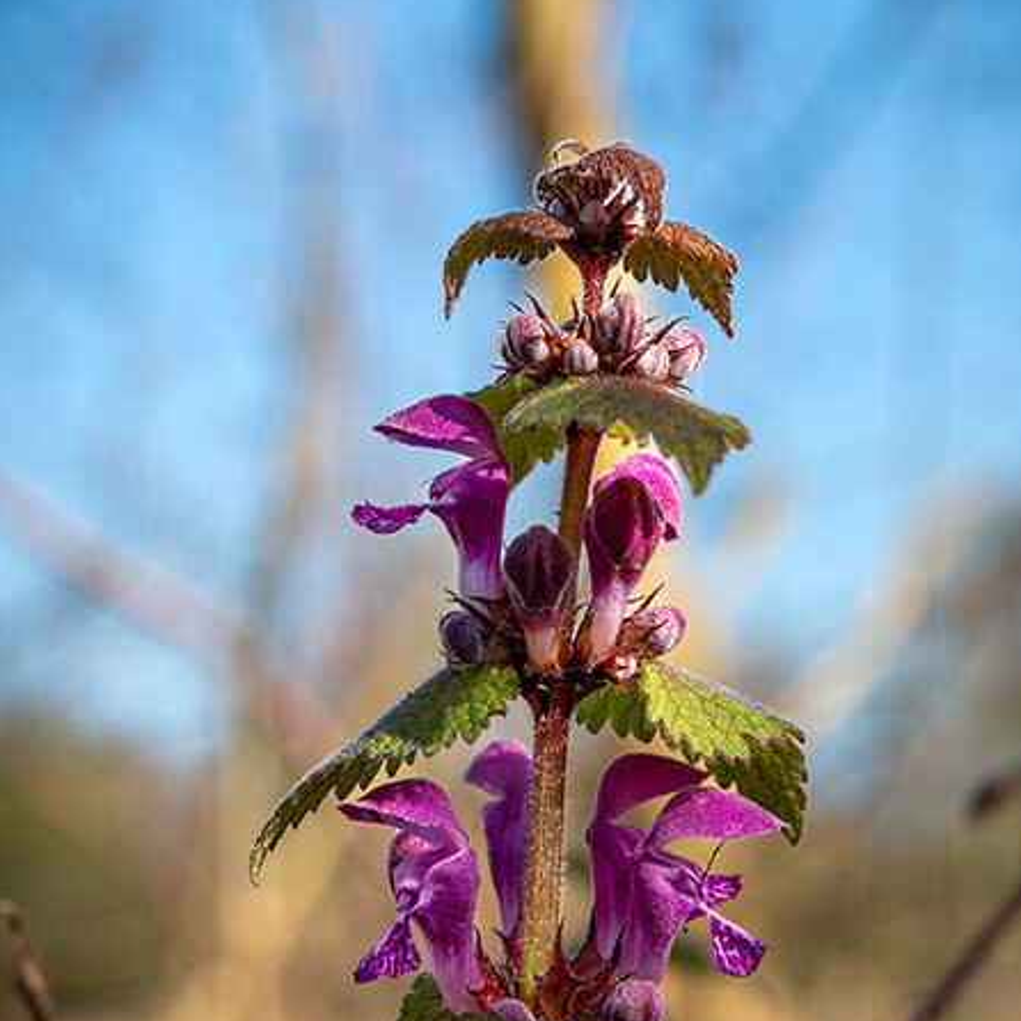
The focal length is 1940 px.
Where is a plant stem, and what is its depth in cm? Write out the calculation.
Location: (552, 754)
Opposite edges: (529, 1006), (580, 429)
Size in pixels = √((580 − 529)² + (1006 − 429)²) = 579 px
Physical size ≈ 7.1 cm
Distance = focal length × physical size ÷ size in pixels = 1940 × 7.1 ÷ 579 = 23.8 cm
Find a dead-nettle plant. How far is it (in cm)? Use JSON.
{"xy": [523, 992], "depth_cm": 24.2}
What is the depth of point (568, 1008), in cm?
25.0
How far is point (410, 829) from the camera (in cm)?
25.8
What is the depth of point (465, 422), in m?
0.245
